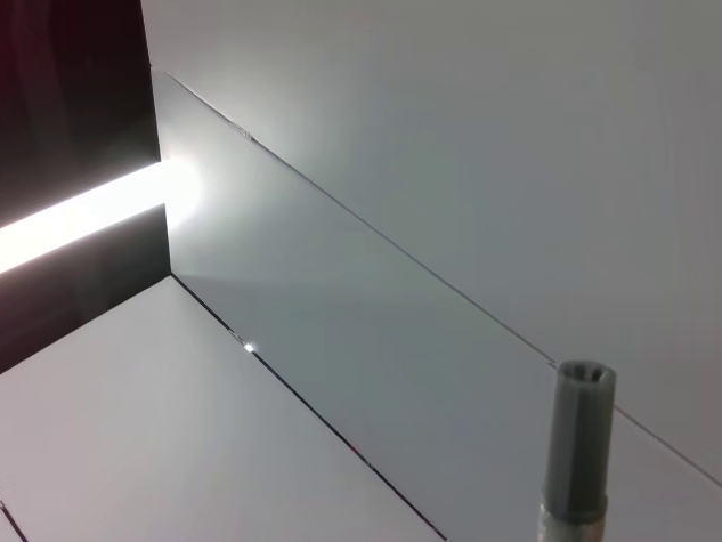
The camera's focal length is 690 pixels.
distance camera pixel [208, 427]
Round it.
Approx. 105 centimeters.
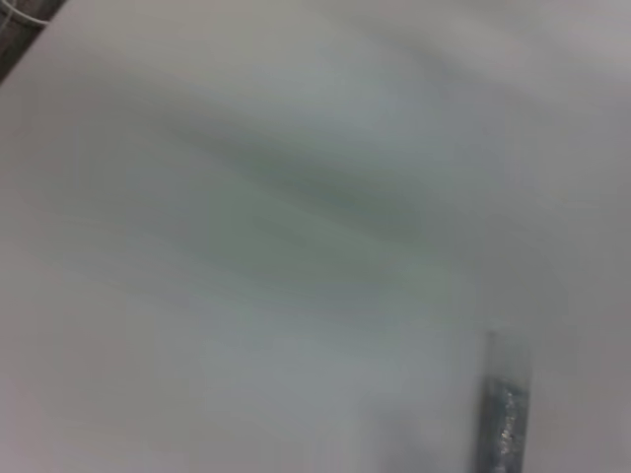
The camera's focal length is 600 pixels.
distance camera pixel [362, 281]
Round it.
Approx. 22 centimeters.
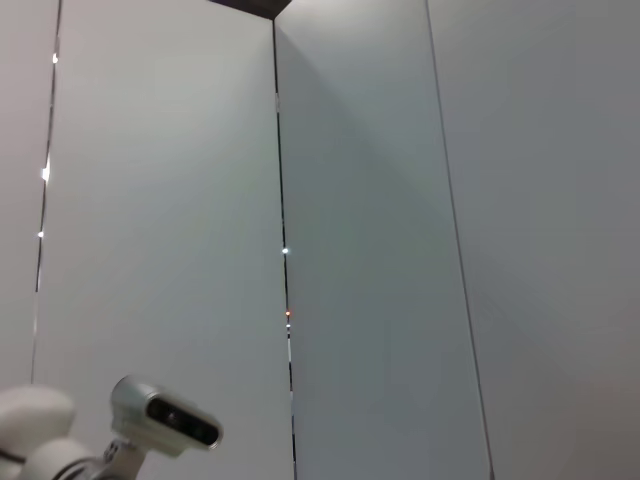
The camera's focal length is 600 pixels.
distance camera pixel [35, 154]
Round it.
Approx. 94 centimeters.
